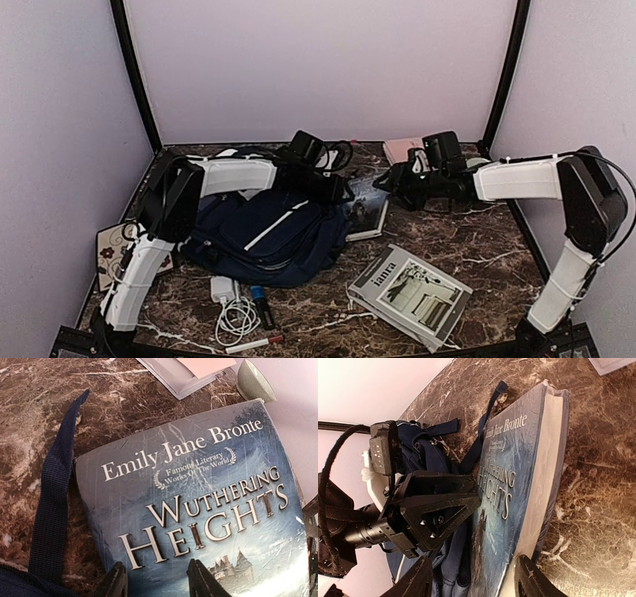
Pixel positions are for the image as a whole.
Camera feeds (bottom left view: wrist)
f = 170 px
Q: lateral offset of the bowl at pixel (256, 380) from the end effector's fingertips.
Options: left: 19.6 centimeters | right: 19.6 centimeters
right: 19.6 centimeters
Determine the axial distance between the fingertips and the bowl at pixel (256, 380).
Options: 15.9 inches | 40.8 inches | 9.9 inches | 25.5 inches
9.9 inches
